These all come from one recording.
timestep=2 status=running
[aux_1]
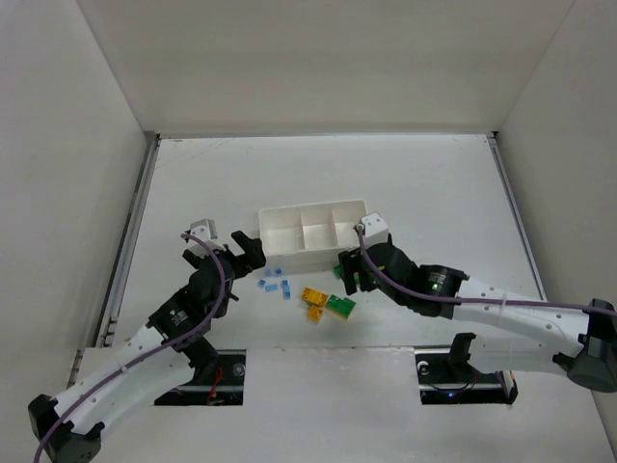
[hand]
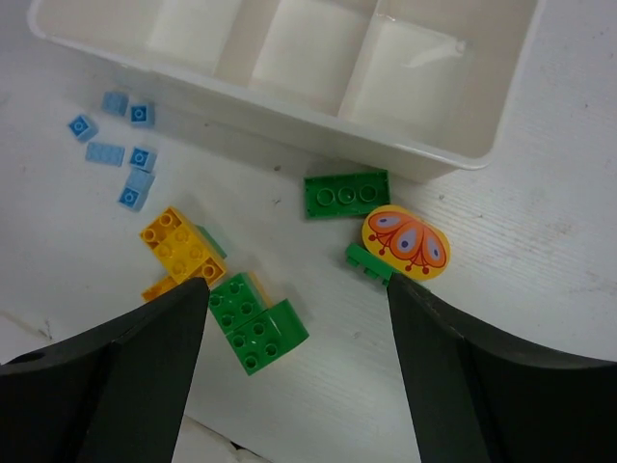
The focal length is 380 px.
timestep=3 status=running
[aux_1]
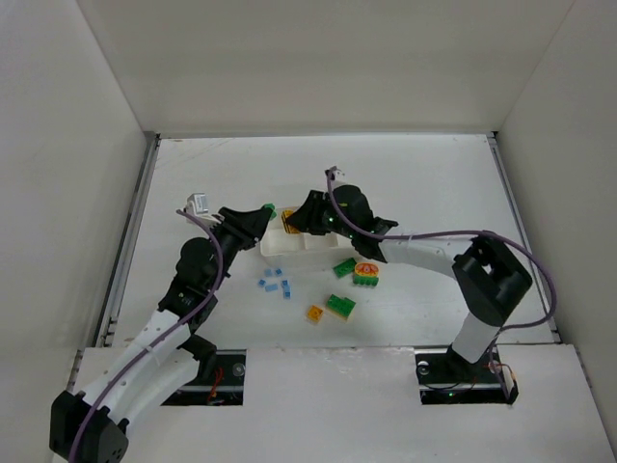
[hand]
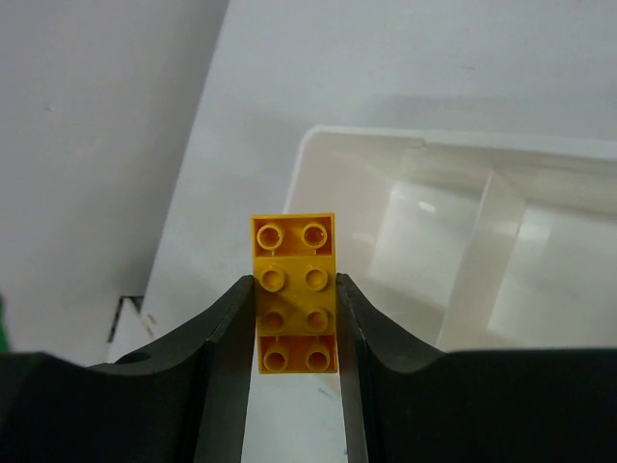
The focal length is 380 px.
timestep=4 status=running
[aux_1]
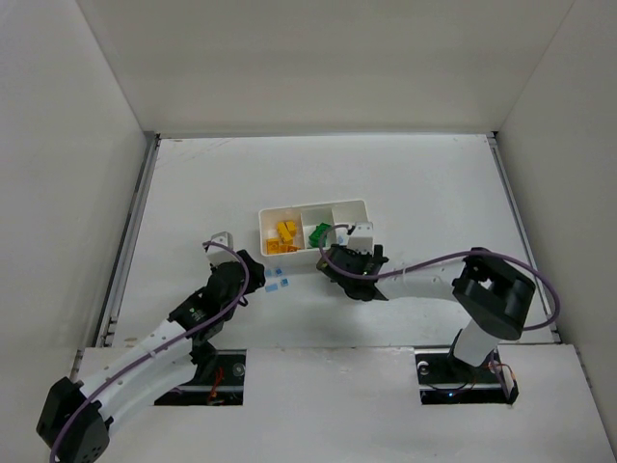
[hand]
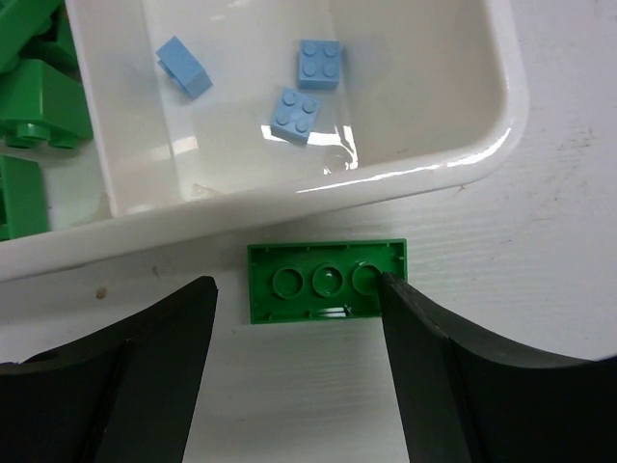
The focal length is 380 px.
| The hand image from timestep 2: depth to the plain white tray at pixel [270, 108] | 8.2 in |
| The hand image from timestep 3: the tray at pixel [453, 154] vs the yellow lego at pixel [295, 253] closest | the yellow lego |
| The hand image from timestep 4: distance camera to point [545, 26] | 6.6 in |
